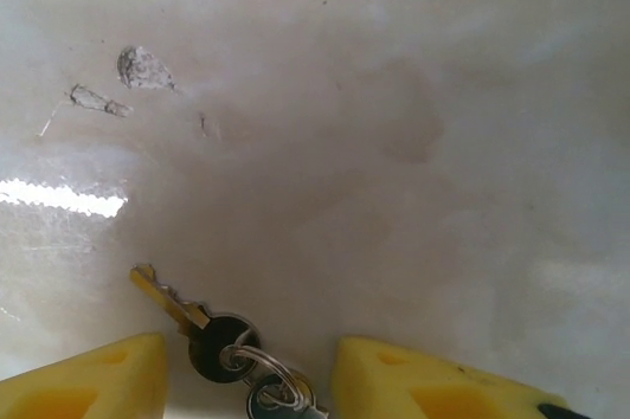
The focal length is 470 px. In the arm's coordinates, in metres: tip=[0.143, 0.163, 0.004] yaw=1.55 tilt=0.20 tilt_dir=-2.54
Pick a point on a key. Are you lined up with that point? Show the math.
Key: pixel (270, 417)
Going straight down, the gripper lands at: (254, 356)
Error right in the image ≈ 0.003 m
Error up in the image ≈ -0.012 m
Image right, in the arm's axes = (cos(yaw), sin(yaw)) = (cos(1.55), sin(1.55)) = (0.021, 1.000)
Image up, in the arm's axes = (-sin(yaw), cos(yaw)) = (-1.000, 0.021)
Move = error right * image right + error up * image up = 0.003 * (0.021, 1.000) + (-0.012) * (-1.000, 0.021) = (0.012, 0.003) m
New position = tip + move = (0.143, 0.163) + (0.012, 0.003) = (0.155, 0.166) m
Distance to move = sqrt(0.012^2 + 0.003^2) = 0.012 m
Lined up (within 0.02 m)? 0.012 < 0.02, so yes
